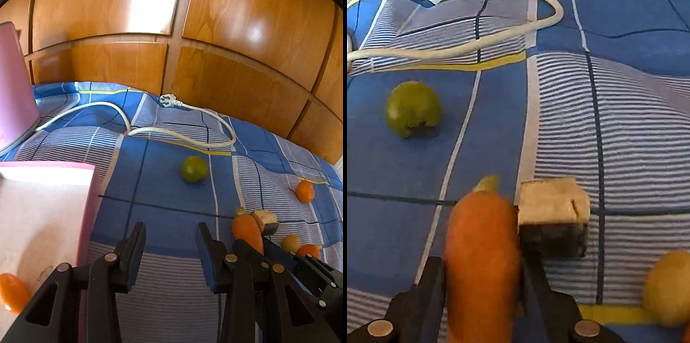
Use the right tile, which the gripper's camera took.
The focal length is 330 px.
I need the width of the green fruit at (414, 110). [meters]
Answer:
0.032 meters wide.
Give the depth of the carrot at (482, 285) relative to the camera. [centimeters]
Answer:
10.6 centimeters or so.
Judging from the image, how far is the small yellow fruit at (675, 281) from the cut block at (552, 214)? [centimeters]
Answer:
5.1 centimeters or so.
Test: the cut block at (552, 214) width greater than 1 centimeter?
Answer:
Yep
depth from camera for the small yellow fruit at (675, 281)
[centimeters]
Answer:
9.5 centimeters from the camera.
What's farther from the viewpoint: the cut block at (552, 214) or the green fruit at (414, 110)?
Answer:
My answer is the green fruit.
